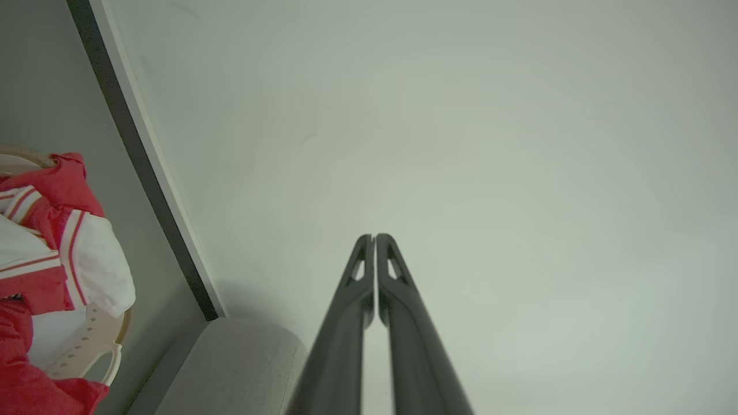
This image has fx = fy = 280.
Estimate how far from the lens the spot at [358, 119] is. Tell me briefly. It's roughly 52.1 centimetres from the lens.
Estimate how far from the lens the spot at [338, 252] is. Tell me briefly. It's roughly 69.3 centimetres from the lens.
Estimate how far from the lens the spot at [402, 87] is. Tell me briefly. It's roughly 49.1 centimetres from the lens.
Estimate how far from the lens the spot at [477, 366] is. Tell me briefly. It's roughly 93.7 centimetres from the lens.
